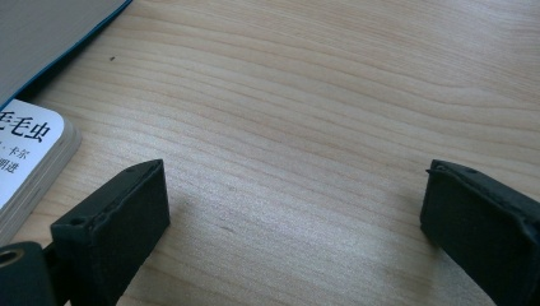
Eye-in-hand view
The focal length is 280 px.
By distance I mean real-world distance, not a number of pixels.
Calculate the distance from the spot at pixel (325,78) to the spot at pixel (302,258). ~7.9 centimetres.
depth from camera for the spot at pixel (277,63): ~13.1 centimetres.
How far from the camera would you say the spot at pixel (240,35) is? ~14.0 centimetres.
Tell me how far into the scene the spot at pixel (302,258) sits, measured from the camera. ~9.2 centimetres.
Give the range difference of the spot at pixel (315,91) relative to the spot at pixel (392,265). ~3.3 centimetres.
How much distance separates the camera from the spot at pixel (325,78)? ~12.7 centimetres.
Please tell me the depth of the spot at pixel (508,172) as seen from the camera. ~10.5 centimetres.
